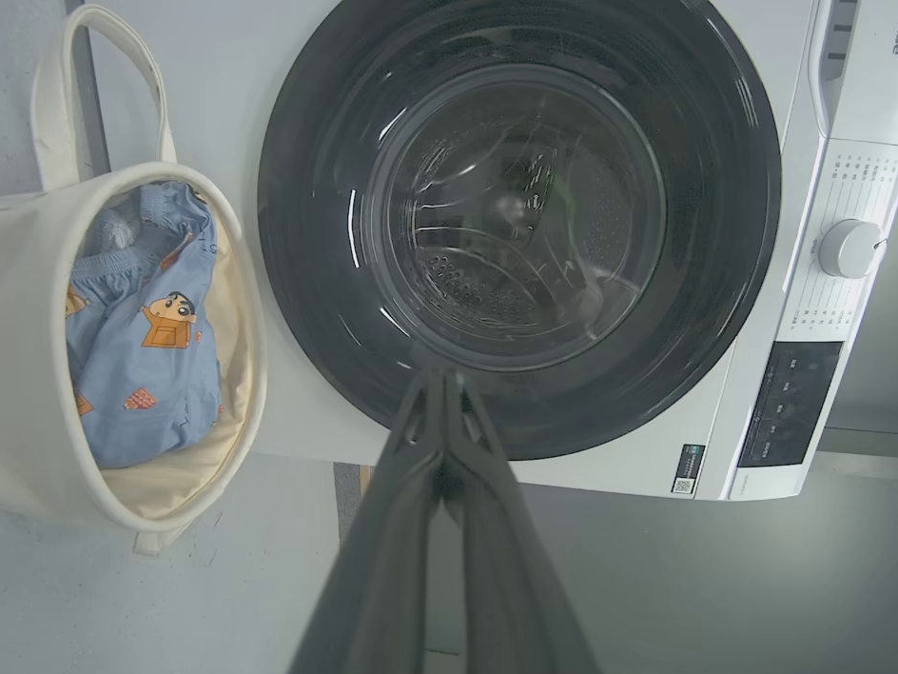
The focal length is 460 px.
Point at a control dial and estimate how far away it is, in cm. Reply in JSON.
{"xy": [849, 247], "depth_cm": 45.6}
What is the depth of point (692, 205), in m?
0.470
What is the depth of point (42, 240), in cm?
28.5
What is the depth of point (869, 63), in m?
0.408
